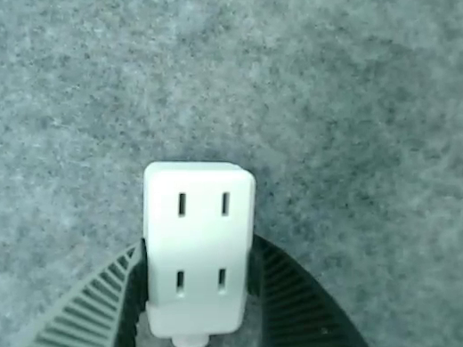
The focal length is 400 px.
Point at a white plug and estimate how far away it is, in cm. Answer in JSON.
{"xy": [199, 203], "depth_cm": 11.3}
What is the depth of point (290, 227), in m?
0.16
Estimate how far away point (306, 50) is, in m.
0.15
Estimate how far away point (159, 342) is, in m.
0.15
